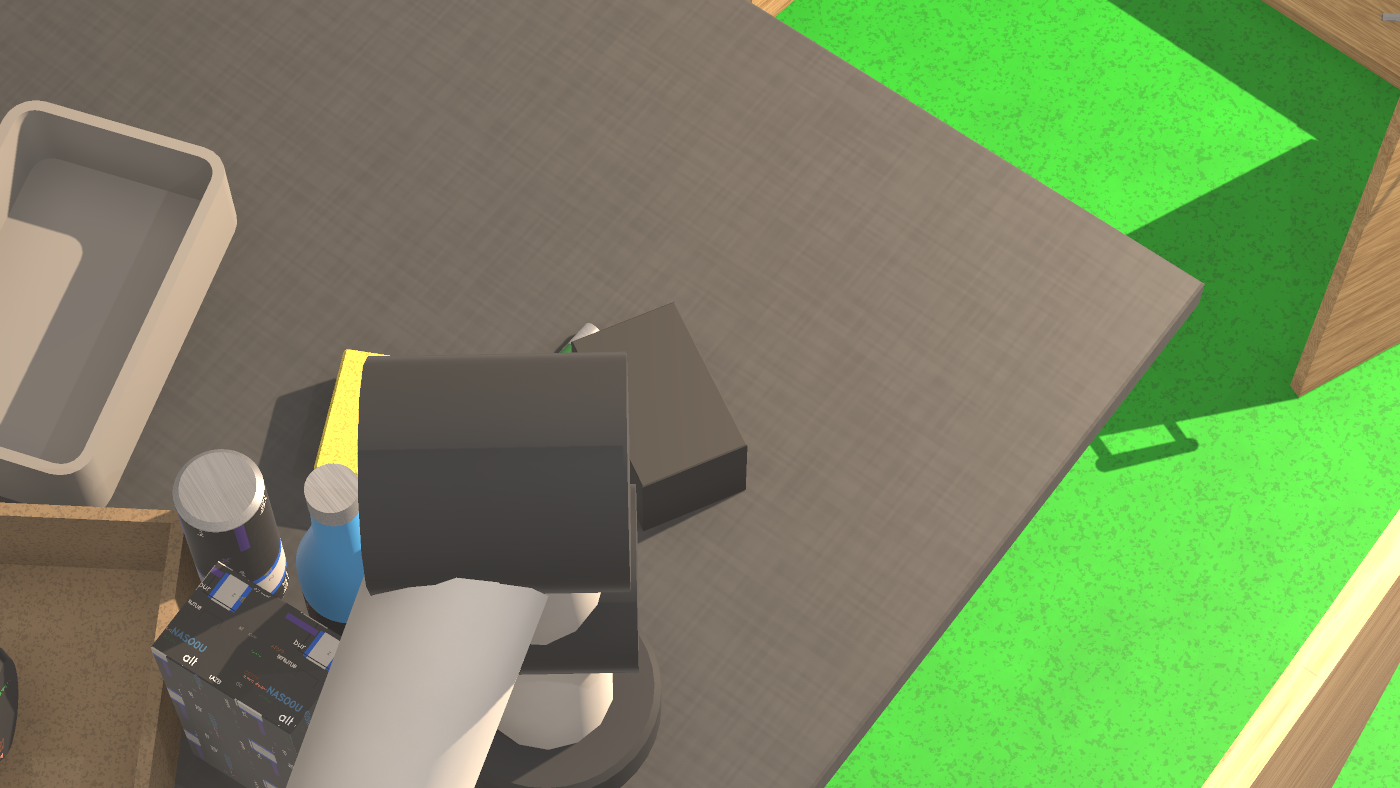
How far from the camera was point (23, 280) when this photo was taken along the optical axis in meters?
1.973

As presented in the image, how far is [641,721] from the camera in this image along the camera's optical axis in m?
1.801

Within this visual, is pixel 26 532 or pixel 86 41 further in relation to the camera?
pixel 86 41

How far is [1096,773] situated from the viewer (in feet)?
8.672

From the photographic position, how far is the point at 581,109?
2.039 m

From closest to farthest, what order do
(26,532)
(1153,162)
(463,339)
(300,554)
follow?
(300,554)
(26,532)
(463,339)
(1153,162)

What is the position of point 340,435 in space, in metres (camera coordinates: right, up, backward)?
(-0.223, -0.026, -1.888)

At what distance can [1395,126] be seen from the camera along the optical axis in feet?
7.908

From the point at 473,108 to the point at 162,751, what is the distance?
504 millimetres

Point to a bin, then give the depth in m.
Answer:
(95, 290), 1.970 m

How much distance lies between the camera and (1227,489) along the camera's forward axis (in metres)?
2.769

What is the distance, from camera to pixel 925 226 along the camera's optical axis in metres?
1.998

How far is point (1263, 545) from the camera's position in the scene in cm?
274.4

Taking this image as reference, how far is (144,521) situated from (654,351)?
12.83 inches

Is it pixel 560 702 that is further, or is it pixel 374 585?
pixel 560 702

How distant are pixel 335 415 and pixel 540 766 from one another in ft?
0.875

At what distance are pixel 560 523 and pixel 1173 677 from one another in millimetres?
1512

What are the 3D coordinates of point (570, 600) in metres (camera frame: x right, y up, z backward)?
(-0.064, -0.102, -1.502)
